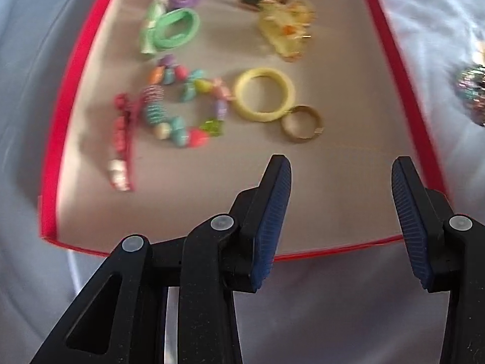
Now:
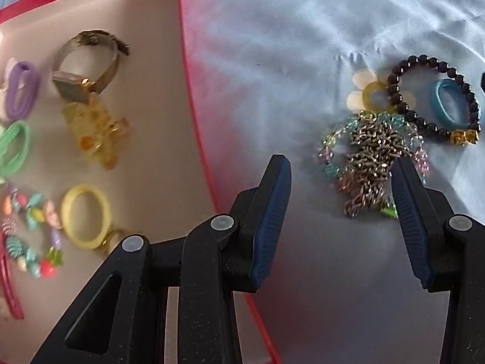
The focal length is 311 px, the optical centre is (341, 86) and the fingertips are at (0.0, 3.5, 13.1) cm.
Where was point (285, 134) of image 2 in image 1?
[438, 65]
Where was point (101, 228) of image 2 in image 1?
[283, 104]
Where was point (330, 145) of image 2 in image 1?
[467, 80]
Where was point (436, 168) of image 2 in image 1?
out of view
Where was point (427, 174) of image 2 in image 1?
out of view
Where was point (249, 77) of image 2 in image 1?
[408, 24]
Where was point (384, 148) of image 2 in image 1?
out of view
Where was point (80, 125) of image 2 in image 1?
[282, 16]
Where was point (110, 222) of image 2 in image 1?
[293, 101]
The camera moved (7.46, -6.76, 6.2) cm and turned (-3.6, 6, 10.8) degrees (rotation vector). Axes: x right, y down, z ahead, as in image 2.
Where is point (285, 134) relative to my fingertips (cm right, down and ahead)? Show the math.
Same point in image 1: (438, 65)
Lens distortion: small
Corrected for the turn = (438, 65) rotated by (3.6, -6, -10.8) degrees = (397, 32)
Parallax in x = 397 - 285 = 112 px
Pixels from centre = 397 - 341 = 56 px
Depth = (focal length * move right - pixels from centre * move ahead) / parallax = (311 * 7.46 - 56 * 6.2) / 112 = (2320.06 - 347.2) / 112 = 1972.86 / 112 = 17.6 cm
Right of the camera = (x - centre x) * depth / focal length = (285 - 341) * 17.6 / 311 = -3.2 cm
Down from the camera = (y - centre y) * depth / focal length = (134 - 86) * 17.6 / 311 = 2.7 cm
From the fingertips = (right, down, depth) - fingertips = (-3.2, 2.7, 17.6) - (0.0, 3.5, 13.1) = (-3.2, -0.8, 4.5) cm
Would closing now pinch that exact spot? no
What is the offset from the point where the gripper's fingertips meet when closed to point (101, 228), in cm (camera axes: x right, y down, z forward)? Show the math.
Same point in image 1: (283, 104)
Lens distortion: too large to triangulate
Estimated depth ≈ 11.6 cm
Right of the camera ≈ -12.8 cm
Down from the camera ≈ 7.6 cm
From the fingertips = (right, down, depth) - fingertips = (-12.8, 7.6, 11.6) - (0.0, 3.5, 13.1) = (-12.8, 4.1, -1.5) cm
Would closing now pinch that exact spot? no
